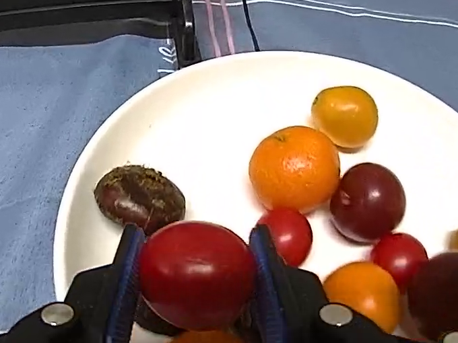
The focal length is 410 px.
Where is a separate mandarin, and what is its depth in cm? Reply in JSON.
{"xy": [296, 161], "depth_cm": 18.9}
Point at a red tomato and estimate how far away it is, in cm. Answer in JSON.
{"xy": [194, 268], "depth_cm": 9.9}
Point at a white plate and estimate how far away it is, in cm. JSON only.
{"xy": [199, 125], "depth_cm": 24.0}
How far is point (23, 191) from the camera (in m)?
0.218
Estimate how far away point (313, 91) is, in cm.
25.9
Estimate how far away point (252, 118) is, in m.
0.250
